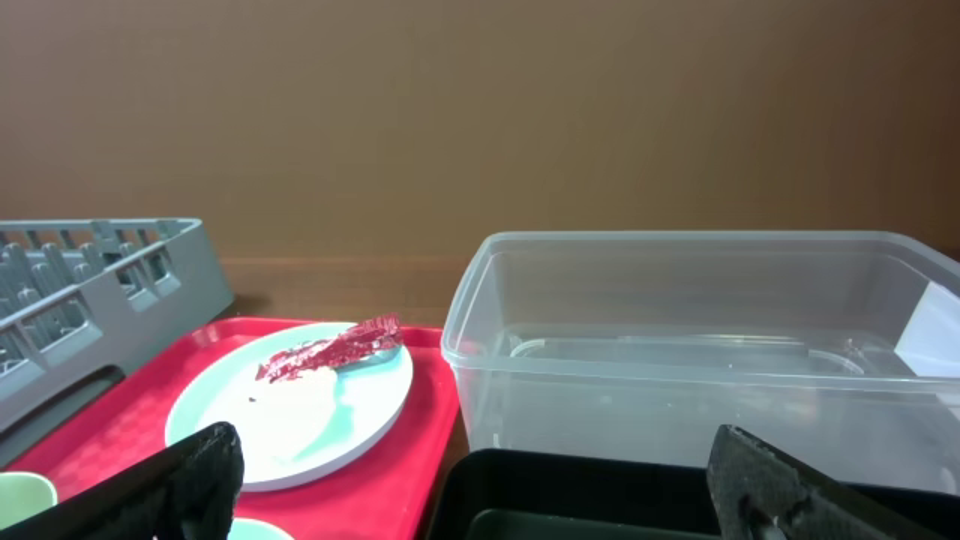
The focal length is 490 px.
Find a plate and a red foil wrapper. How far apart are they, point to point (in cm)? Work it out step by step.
Plate: pixel (371, 387), depth ~ 39.2 cm
Red foil wrapper: pixel (375, 336), depth ~ 41.4 cm
Offset across the image ~ 3.8 cm
Depth offset = 41.4 - 39.2 = 2.2 cm
Straight-line distance = sqrt(offset across the image**2 + depth offset**2) = sqrt(3.8**2 + 2.2**2) = 4.4 cm
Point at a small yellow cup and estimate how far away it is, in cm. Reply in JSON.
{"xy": [27, 492], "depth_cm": 27.9}
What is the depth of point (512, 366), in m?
0.256
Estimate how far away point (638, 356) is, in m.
0.410
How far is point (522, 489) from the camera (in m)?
0.285
